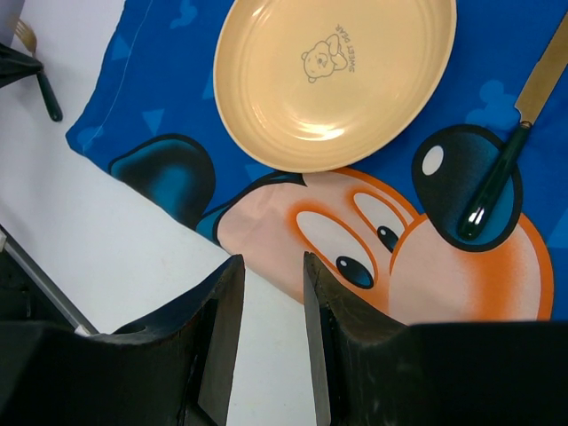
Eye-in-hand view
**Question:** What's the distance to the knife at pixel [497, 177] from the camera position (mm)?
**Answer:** 231

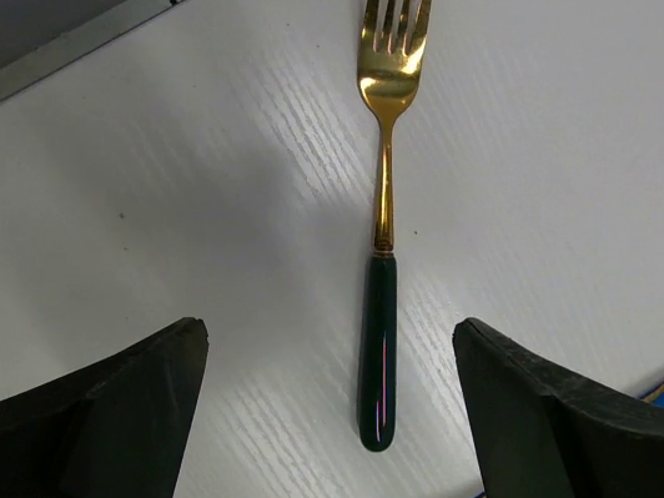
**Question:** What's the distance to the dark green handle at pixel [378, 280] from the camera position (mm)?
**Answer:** 188

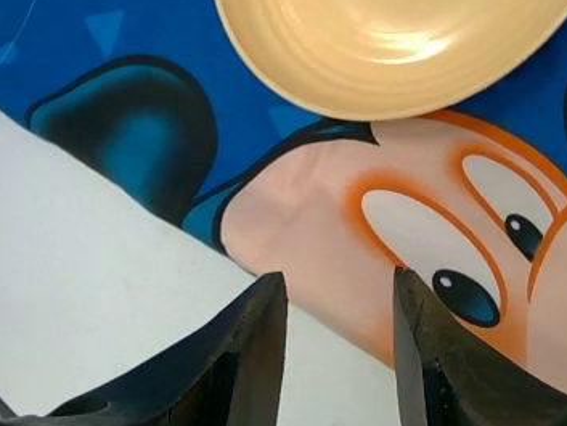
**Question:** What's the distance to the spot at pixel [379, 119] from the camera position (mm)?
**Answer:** 267

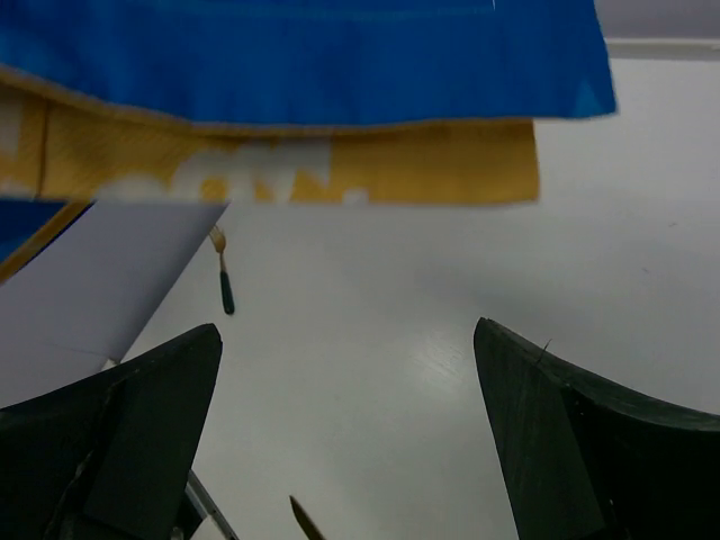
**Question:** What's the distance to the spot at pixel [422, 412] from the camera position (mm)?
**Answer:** 440

